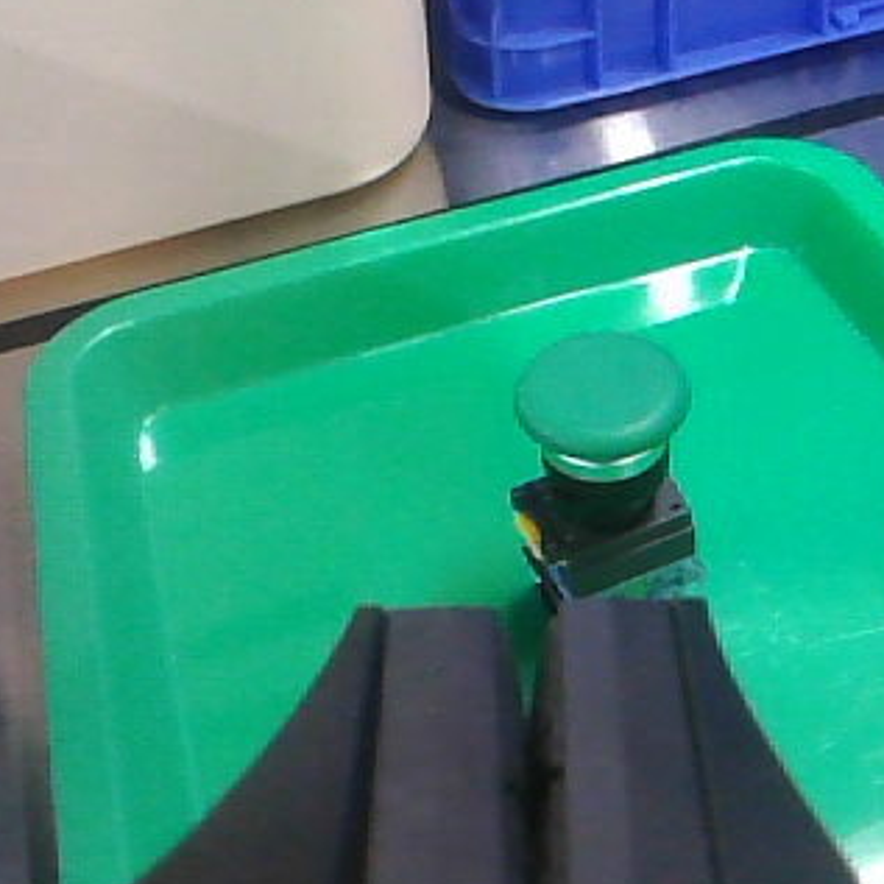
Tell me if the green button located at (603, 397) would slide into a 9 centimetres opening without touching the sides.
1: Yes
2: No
1
